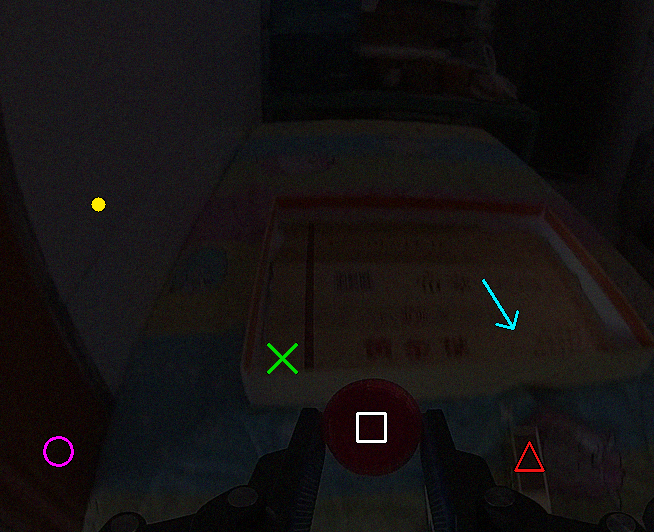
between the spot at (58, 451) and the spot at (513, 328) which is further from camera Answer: the spot at (513, 328)
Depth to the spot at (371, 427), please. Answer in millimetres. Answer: 114 millimetres
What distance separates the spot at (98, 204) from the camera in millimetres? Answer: 243 millimetres
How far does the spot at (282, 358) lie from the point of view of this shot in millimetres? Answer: 268 millimetres
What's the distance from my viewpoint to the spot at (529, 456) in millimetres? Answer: 183 millimetres
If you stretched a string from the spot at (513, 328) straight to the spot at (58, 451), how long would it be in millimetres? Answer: 329 millimetres
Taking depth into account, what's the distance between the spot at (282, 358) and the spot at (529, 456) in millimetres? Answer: 171 millimetres
